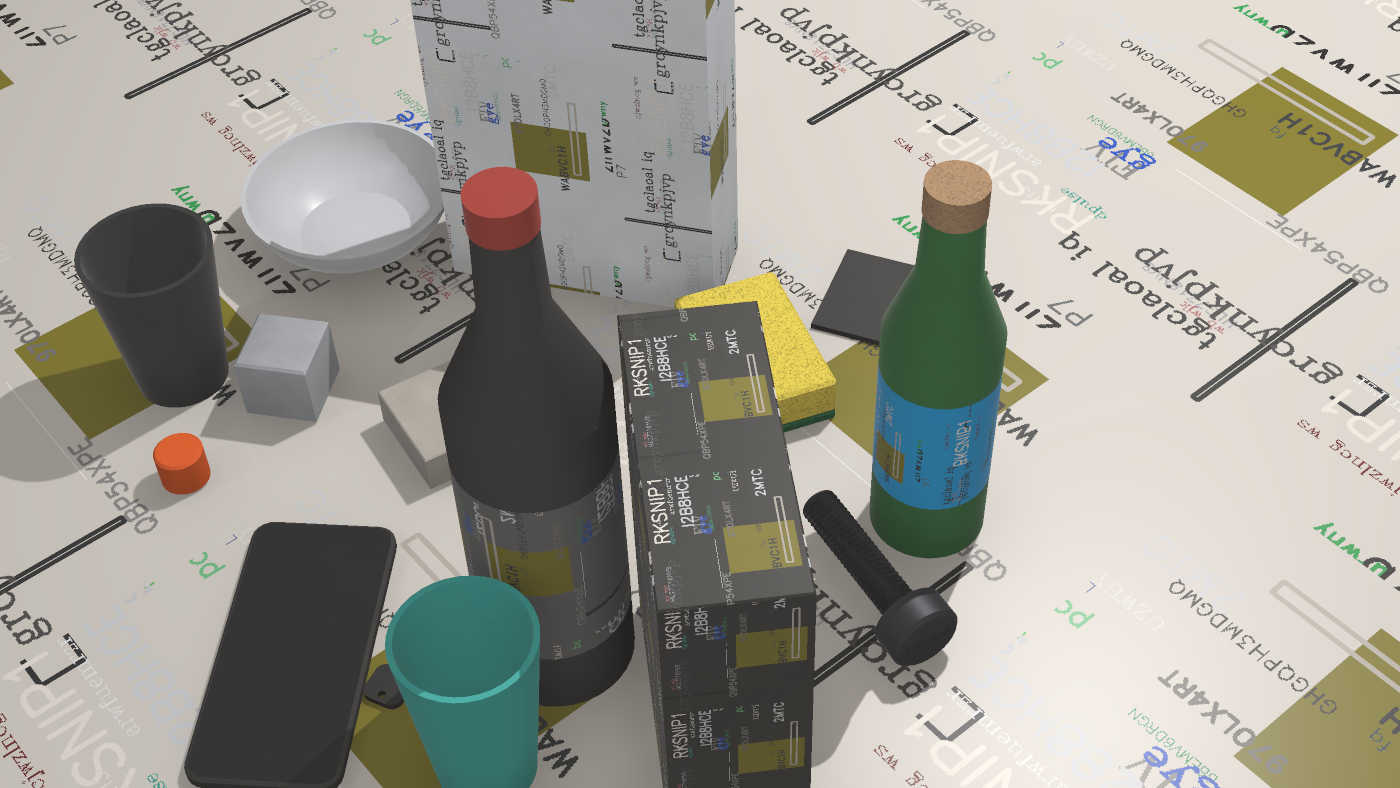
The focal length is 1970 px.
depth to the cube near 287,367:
42 inches
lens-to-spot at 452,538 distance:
41 inches
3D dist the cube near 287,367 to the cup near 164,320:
3 inches
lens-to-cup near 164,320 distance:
41 inches
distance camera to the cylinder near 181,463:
41 inches
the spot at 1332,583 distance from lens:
39 inches
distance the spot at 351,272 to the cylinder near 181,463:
7 inches
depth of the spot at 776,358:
42 inches
